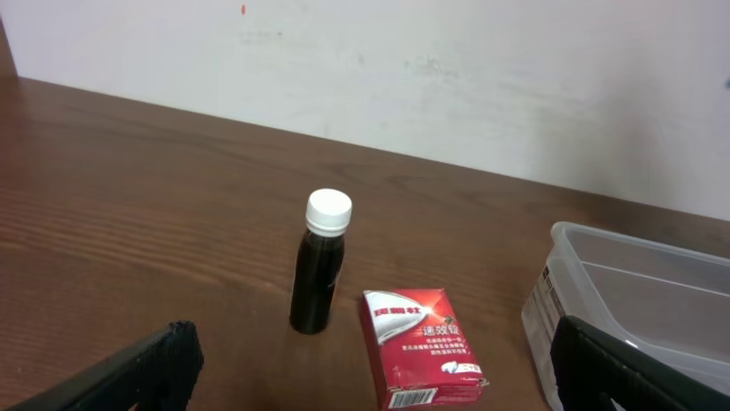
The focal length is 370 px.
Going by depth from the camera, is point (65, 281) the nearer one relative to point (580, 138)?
yes
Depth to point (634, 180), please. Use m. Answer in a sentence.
The z-distance from the camera to point (634, 180) is 0.610m.
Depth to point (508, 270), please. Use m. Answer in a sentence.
The depth of point (508, 270) is 0.414m.
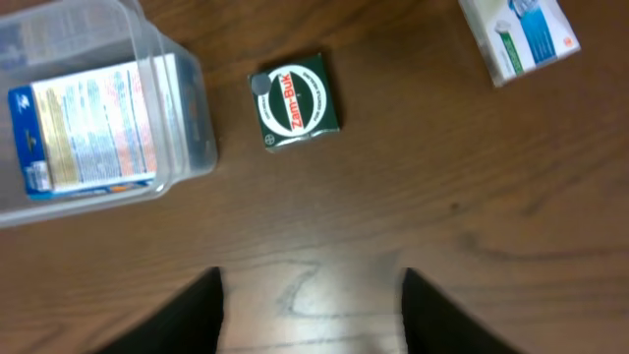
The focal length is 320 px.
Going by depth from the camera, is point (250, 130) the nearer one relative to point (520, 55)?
no
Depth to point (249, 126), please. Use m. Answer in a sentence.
The z-distance from the camera to point (249, 126) is 0.289m.
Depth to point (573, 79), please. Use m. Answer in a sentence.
The depth of point (573, 79) is 0.245m.
